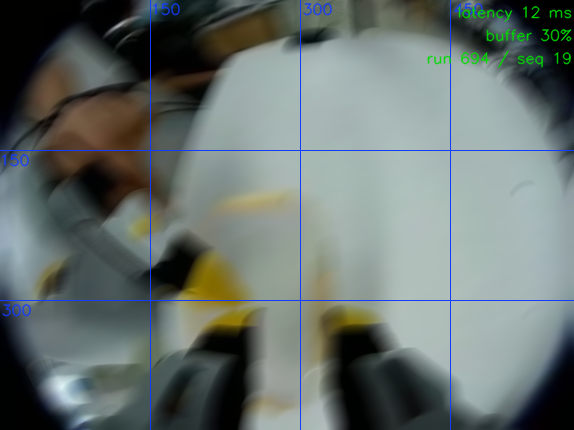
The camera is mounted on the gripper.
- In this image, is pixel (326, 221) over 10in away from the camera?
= No
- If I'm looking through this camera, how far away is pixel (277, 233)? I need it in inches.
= 8.3
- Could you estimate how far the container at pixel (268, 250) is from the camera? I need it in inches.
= 8.2
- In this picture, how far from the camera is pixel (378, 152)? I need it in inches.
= 8.1
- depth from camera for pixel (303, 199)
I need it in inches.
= 8.4
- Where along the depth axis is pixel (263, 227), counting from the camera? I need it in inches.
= 8.6
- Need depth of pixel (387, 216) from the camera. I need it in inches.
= 7.3
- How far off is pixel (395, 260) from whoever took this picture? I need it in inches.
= 6.7
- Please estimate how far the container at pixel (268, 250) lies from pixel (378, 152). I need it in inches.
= 6.9
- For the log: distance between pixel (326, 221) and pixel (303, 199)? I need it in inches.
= 1.5
